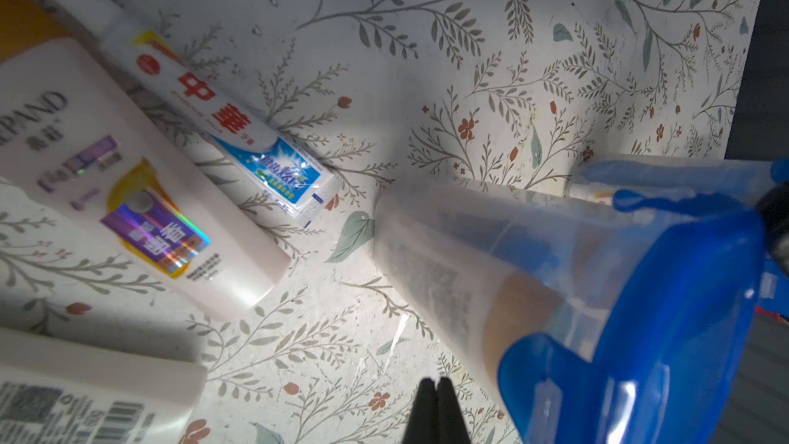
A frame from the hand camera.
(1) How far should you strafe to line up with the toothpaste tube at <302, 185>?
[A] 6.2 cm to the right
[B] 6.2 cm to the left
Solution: B
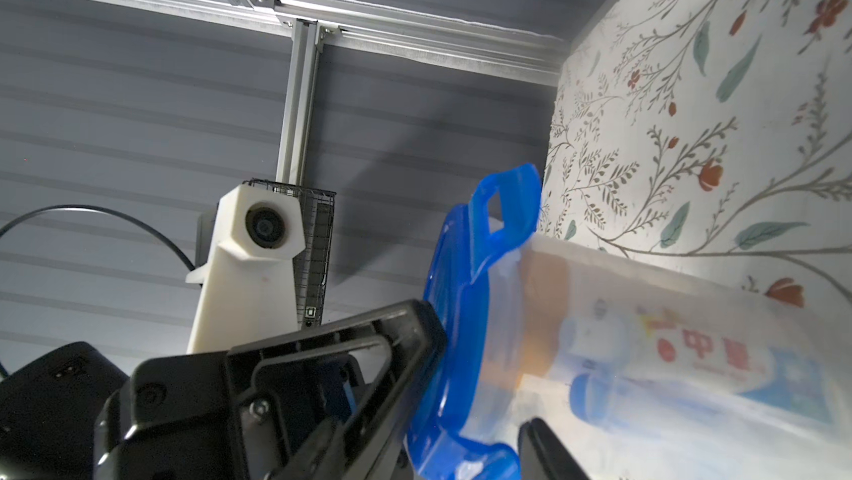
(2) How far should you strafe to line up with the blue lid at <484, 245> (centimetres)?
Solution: 1.2 cm to the right
